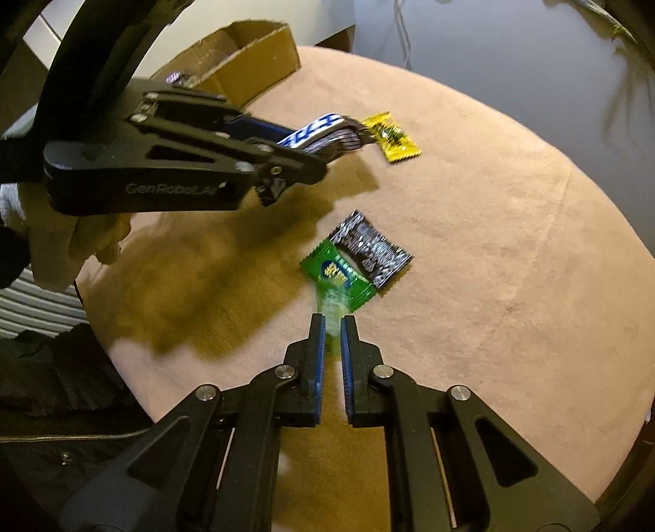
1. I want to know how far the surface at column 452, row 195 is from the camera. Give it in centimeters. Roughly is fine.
about 17 centimetres
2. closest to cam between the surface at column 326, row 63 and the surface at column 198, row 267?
the surface at column 198, row 267
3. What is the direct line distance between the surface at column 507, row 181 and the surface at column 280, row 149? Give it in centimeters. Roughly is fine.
about 17 centimetres
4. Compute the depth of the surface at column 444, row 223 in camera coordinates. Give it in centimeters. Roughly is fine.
about 16 centimetres
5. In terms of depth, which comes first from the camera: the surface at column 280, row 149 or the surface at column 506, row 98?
the surface at column 280, row 149
